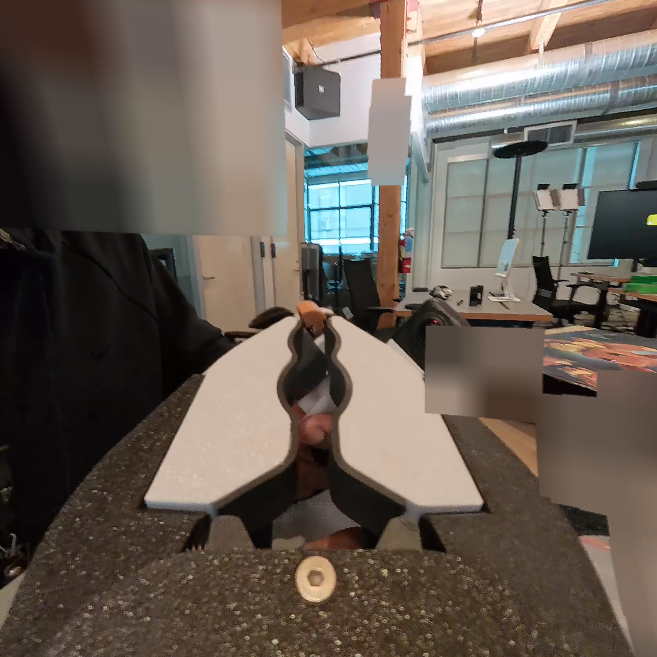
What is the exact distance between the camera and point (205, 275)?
277.1 cm

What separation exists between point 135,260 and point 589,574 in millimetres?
407

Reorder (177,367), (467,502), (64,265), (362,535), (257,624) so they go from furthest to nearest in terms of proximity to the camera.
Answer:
(177,367) > (64,265) > (362,535) > (467,502) > (257,624)

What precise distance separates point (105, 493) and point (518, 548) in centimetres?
7.5

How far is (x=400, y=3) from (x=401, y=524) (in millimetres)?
3584

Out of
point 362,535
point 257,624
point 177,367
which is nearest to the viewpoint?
point 257,624

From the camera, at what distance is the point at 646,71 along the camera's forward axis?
371.6 cm

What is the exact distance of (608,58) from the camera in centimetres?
362.7

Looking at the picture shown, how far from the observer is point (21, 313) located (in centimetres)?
23.6

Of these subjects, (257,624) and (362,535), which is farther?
(362,535)

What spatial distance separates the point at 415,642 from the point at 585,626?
27 mm

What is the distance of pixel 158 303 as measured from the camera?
391 millimetres

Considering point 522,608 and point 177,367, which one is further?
point 177,367

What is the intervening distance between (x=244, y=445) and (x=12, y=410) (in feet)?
0.807

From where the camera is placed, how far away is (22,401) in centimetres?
22.5

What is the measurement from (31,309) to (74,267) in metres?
0.057

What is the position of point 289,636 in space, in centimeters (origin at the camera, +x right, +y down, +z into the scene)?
(-0.5, 4.0, 4.2)

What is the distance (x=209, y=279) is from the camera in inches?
110.83

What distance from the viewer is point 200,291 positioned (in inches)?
105.76

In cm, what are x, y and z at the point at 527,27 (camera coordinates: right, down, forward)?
(214.2, -326.9, 397.2)

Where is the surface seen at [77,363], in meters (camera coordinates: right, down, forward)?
(-0.207, 0.029, 0.267)

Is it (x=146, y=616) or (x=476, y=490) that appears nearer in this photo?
(x=146, y=616)

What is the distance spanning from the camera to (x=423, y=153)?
4.934 m
